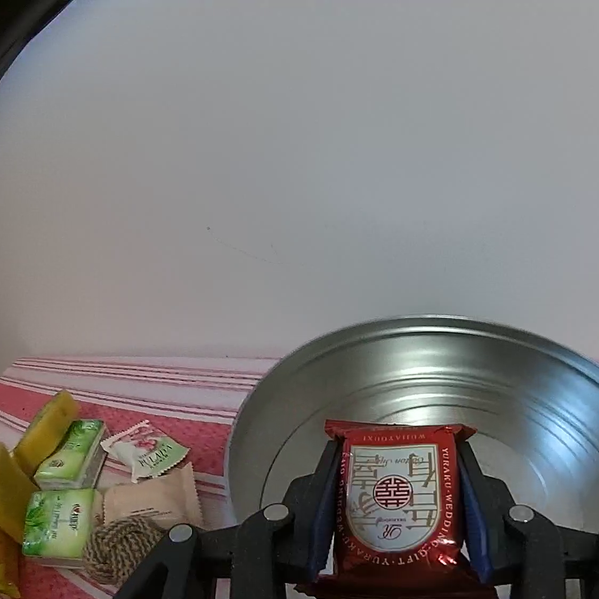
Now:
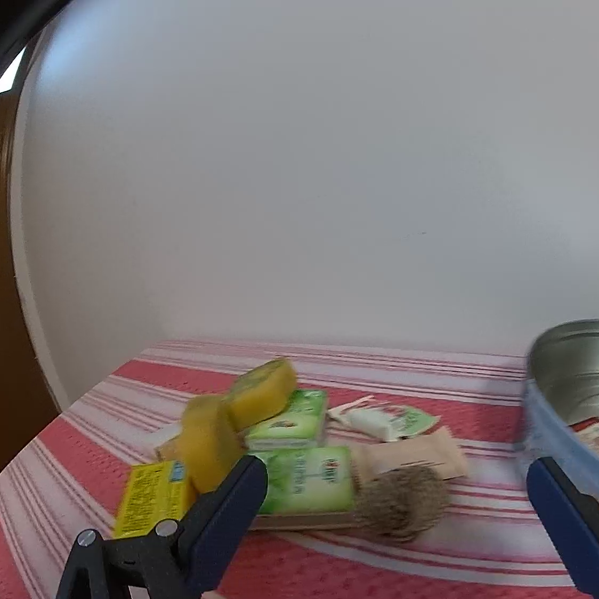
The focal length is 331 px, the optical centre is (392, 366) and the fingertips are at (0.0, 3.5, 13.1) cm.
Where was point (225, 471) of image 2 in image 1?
[11, 515]
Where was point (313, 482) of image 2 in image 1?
[63, 527]
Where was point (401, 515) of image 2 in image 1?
[105, 573]
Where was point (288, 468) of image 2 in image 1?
[50, 511]
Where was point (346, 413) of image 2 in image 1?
[113, 446]
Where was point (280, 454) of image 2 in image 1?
[47, 496]
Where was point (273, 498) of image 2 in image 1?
[40, 541]
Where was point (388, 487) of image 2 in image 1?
[95, 544]
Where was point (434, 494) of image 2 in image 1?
[135, 552]
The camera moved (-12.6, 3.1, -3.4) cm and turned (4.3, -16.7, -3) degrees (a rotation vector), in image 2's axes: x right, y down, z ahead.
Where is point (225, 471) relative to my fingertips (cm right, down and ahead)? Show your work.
Same point in image 1: (11, 515)
Lens distortion: too large to triangulate
Depth by eye ~ 18.1 cm
Right of the camera ~ -10.5 cm
Down from the camera ~ 6.6 cm
Offset = (right, down, depth) - fingertips = (-10.5, 6.6, 18.1) - (0.0, 3.5, 13.1) = (-10.5, 3.1, 5.0) cm
Between the fingers? no
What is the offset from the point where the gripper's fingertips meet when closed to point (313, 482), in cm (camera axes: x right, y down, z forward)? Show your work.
Same point in image 1: (63, 527)
Lens distortion: too large to triangulate
Depth by eye ~ 18.8 cm
Right of the camera ~ -4.8 cm
Down from the camera ~ 7.0 cm
Offset = (right, down, depth) - fingertips = (-4.8, 7.0, 18.8) - (0.0, 3.5, 13.1) = (-4.8, 3.5, 5.7) cm
Between the fingers? no
